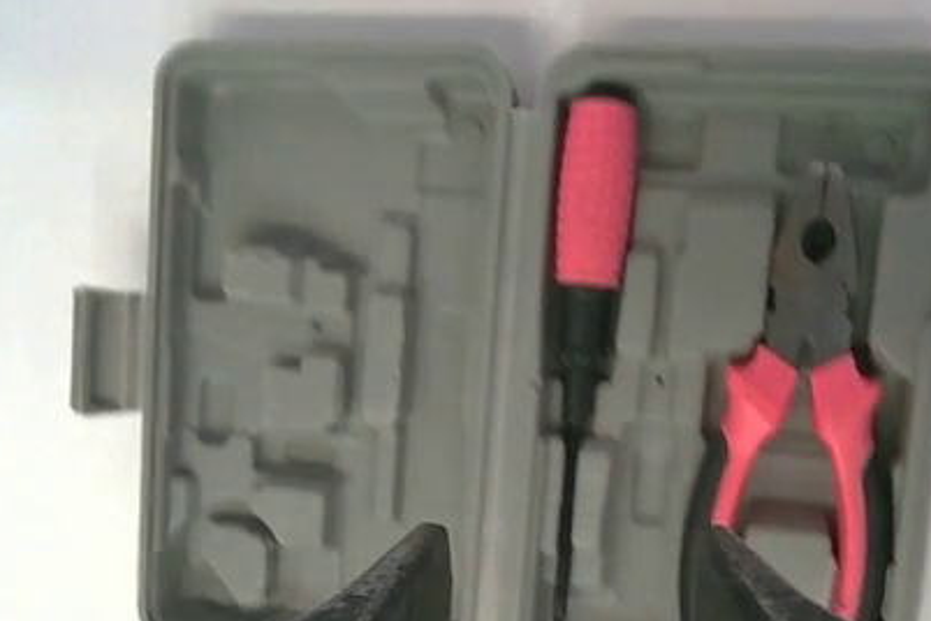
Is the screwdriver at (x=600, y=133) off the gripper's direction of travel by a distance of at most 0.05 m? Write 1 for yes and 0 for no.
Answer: 1
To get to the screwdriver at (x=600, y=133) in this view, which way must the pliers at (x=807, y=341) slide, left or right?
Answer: Left.
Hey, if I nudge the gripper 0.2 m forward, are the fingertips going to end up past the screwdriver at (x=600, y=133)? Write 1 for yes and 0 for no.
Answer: 1
